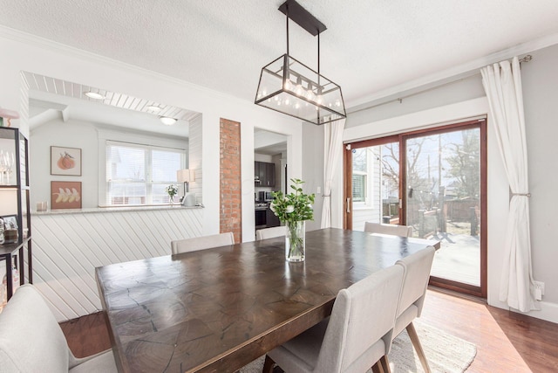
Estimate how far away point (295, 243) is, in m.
1.552
